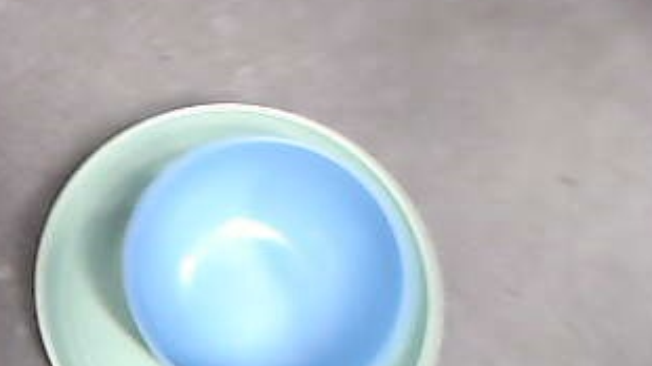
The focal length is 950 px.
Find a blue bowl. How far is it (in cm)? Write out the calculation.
Pixel: (268, 289)
Endpoints: (125, 271), (404, 271)
Size in pixels = 404 - 125 = 279 px
Physical size ≈ 13.3 cm
Depth = focal length · physical size / size in pixels = 950 · 13.3 / 279 = 45.3 cm
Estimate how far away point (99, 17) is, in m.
0.53
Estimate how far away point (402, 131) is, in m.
0.55
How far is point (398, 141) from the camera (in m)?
0.55
